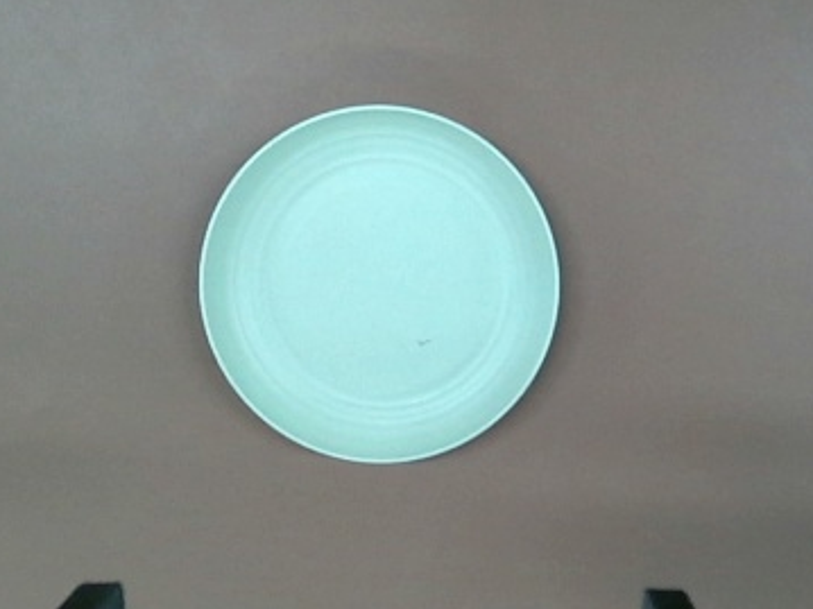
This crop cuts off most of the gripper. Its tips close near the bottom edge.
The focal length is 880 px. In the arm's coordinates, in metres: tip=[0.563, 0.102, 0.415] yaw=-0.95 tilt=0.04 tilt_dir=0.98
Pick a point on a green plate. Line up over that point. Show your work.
Green plate: pixel (377, 281)
Going straight down, the gripper lands at: (436, 331)
Error right in the image ≈ -0.038 m
Error up in the image ≈ 0.033 m
Image right, in the arm's axes = (cos(yaw), sin(yaw)) = (cos(-0.95), sin(-0.95)) = (0.582, -0.813)
Image up, in the arm's axes = (-sin(yaw), cos(yaw)) = (0.813, 0.582)
Move = error right × image right + error up × image up = -0.038 × (0.582, -0.813) + 0.033 × (0.813, 0.582) = (0.005, 0.050) m
New position = tip + move = (0.563, 0.102) + (0.005, 0.050) = (0.568, 0.152) m
Length of the move = √(0.005² + 0.050²) = 0.050 m
Lined up before the move (within 0.02 m)? 0.050 ≥ 0.02, so no
